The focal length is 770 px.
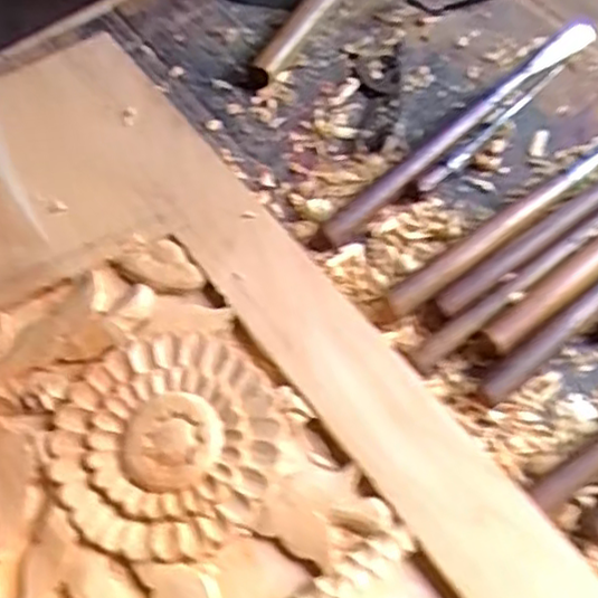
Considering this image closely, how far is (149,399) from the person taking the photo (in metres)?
0.372

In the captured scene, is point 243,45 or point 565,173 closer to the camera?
point 565,173

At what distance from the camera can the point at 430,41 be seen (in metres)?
0.565

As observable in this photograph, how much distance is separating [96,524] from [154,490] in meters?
0.029

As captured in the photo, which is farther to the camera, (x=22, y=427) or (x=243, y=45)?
(x=243, y=45)

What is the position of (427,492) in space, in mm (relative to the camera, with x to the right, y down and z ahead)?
(57, 86, 344)

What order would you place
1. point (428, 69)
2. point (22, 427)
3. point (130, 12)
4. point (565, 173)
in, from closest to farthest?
point (22, 427) → point (565, 173) → point (428, 69) → point (130, 12)

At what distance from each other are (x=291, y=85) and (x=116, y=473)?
0.321 metres

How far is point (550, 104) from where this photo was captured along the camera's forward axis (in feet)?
1.727

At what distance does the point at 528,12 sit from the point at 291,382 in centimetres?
37.0

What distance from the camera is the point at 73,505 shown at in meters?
0.348

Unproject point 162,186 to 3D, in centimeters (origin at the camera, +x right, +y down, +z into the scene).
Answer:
(-7.8, -6.4, 43.5)

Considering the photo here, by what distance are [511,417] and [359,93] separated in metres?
0.257

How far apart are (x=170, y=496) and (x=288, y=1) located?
39.9 centimetres

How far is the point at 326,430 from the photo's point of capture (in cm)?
36.5

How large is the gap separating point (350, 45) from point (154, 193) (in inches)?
8.72

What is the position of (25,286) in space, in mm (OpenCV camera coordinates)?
(-145, -7, 405)

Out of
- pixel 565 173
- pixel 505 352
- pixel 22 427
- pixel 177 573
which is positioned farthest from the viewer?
pixel 565 173

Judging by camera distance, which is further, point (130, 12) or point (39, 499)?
point (130, 12)

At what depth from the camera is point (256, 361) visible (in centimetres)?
38.3

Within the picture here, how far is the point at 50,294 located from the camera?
407 millimetres

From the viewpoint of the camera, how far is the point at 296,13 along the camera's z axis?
571mm

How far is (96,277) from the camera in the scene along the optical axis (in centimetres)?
41.0
